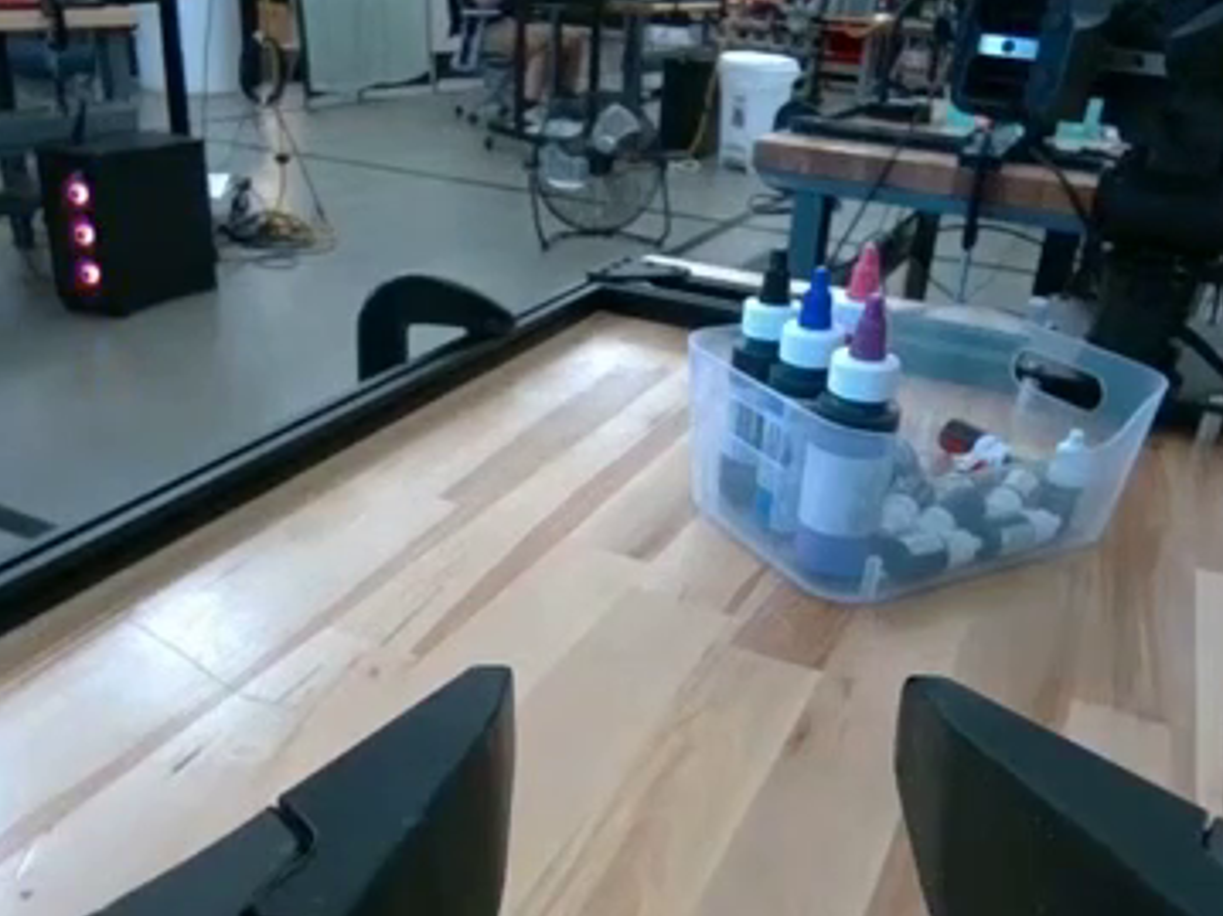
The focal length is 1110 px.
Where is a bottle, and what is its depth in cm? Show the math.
Location: (849, 458)
Endpoints: (830, 576), (877, 297)
Size in pixels = sqrt((877 - 830)**2 + (576 - 297)**2) = 283 px
Real size ~ 11.7 cm
Distance from the camera = focal length * real size / size in pixels = 1110 * 11.7 / 283 = 45.9 cm
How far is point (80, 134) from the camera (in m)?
3.16
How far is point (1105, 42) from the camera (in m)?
0.50
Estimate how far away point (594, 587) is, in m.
0.47
